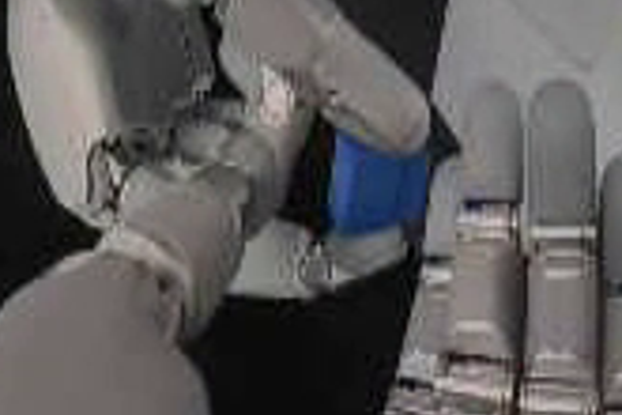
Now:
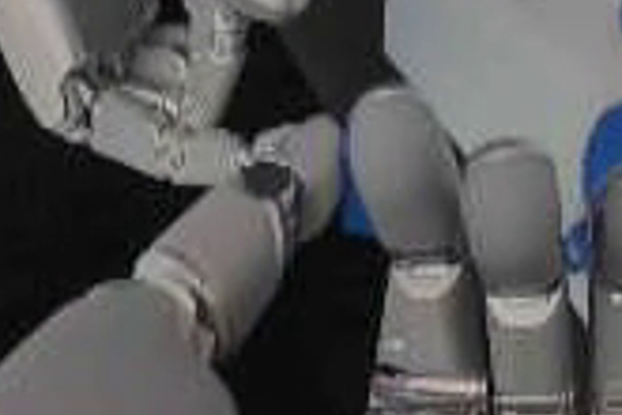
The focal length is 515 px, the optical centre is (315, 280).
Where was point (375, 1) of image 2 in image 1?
[427, 50]
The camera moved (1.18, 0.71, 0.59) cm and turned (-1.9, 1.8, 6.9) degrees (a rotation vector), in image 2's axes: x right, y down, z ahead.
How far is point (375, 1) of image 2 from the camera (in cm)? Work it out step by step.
Match in image 1: (427, 50)
Lens distortion: too large to triangulate
Depth by eye ≈ 40.5 cm
